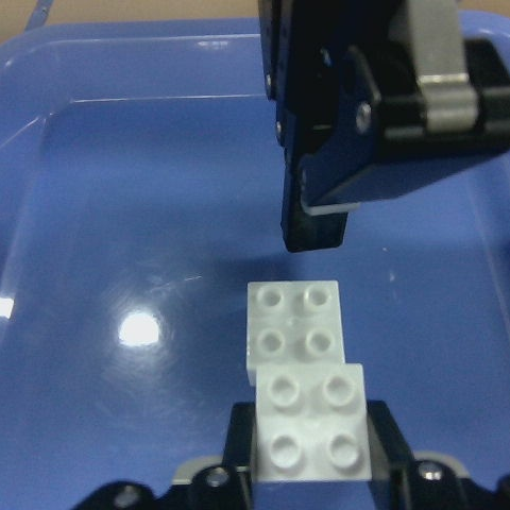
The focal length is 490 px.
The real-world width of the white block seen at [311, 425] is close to 3.2 cm.
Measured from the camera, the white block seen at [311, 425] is 14.4 cm away.
